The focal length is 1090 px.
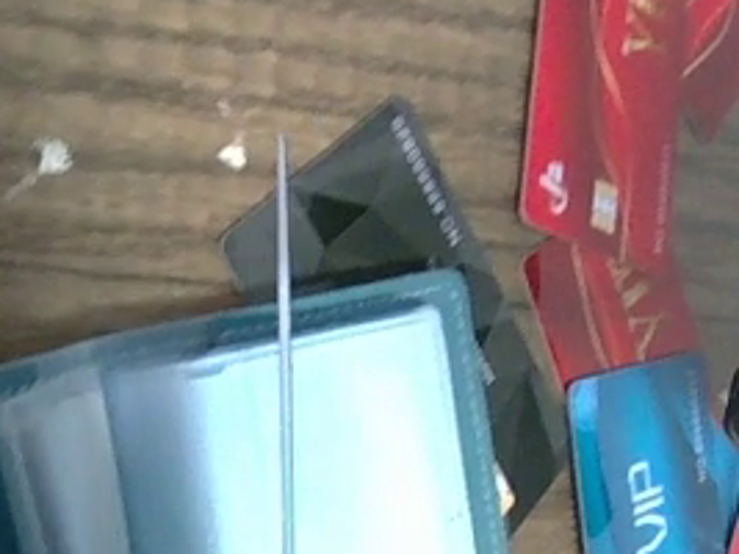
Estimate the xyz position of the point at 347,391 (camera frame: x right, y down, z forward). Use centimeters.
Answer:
(-0.4, 1.8, 17.3)

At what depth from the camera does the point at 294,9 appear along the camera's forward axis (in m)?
0.19

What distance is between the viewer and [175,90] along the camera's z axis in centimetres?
17.3

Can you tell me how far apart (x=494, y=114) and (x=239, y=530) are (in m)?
0.11

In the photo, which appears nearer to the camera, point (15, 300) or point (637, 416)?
point (15, 300)

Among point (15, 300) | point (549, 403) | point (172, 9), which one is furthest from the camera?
point (549, 403)

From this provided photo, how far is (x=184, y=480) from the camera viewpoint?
0.15m

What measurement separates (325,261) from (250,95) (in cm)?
3.1

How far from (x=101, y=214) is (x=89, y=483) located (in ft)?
0.14

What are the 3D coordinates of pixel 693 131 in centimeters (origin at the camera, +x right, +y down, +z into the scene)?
(7.9, -3.5, 27.6)

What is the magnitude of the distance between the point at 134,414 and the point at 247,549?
28 millimetres

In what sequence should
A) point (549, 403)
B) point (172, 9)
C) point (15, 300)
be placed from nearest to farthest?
point (15, 300) < point (172, 9) < point (549, 403)

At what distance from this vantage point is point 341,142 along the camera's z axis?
0.20 m

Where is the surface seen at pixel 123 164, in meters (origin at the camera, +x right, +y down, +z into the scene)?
(-0.038, -0.017, 0.164)

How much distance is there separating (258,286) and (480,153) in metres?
0.06

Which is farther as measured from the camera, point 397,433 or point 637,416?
point 637,416

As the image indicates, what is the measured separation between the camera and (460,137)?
0.22 meters

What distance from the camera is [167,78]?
0.17 m

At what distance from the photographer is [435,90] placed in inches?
8.44

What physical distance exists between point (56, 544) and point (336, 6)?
0.11 meters

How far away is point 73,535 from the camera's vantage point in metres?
0.14

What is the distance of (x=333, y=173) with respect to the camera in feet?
0.63
